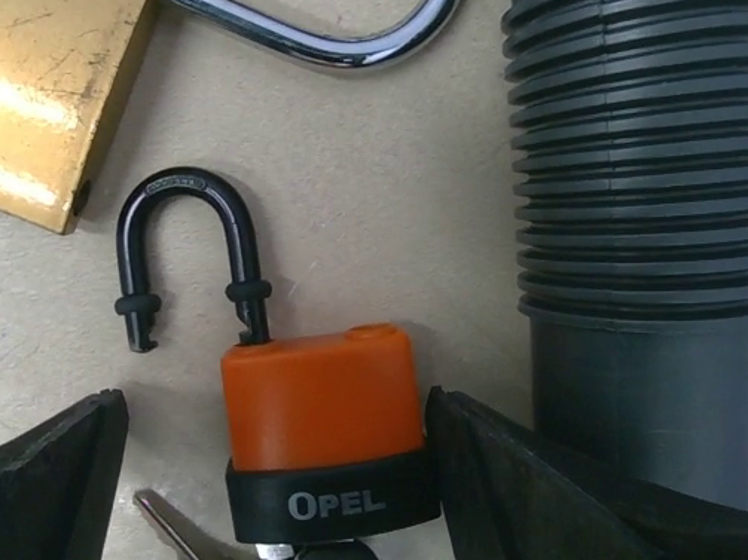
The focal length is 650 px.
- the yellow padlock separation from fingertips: 10 cm
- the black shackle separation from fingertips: 6 cm
